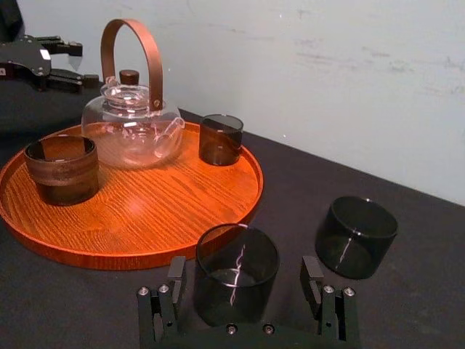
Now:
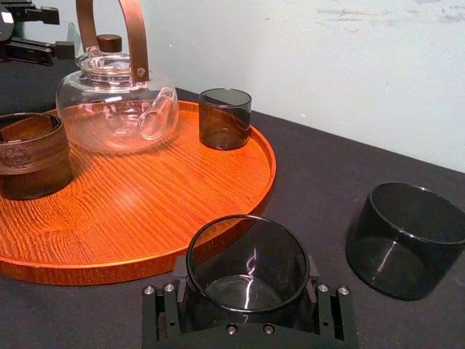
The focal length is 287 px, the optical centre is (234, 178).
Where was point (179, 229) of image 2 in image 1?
[190, 229]
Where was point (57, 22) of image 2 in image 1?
[80, 55]
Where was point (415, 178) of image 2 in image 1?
[371, 191]
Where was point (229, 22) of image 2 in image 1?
[223, 54]
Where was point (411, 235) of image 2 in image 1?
[360, 234]
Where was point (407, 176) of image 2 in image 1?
[366, 189]
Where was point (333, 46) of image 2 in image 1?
[309, 81]
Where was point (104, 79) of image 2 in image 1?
[123, 107]
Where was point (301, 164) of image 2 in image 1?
[283, 178]
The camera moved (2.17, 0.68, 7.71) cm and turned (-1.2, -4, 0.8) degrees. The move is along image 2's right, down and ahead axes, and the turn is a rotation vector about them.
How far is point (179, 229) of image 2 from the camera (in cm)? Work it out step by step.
Same point in image 1: (190, 229)
Lens distortion: small
With the camera's turn undone = (190, 229) rotated by (1.2, 4, -0.8) degrees = (211, 223)
Disparity in x = 211 − 179 = 32 px
Pixels from centre = 211 − 234 = -23 px
Depth = (focal length × move right − pixels from centre × move ahead) ÷ disparity = (287 × 2.17 − (-23) × 7.71) ÷ 32 = (622.79 − (-177.33)) ÷ 32 = 800.12 ÷ 32 = 25.0 cm
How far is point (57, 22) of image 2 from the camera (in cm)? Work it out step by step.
Same point in image 1: (80, 55)
Lens distortion: small
With the camera's turn undone = (80, 55) rotated by (1.2, 4, -0.8) degrees = (102, 54)
Disparity in x = 102 − 57 = 45 px
Pixels from centre = 102 − 234 = -132 px
Depth = (focal length × move right − pixels from centre × move ahead) ÷ disparity = (287 × 2.17 − (-132) × 7.71) ÷ 45 = (622.79 − (-1017.72)) ÷ 45 = 1640.51 ÷ 45 = 36.5 cm
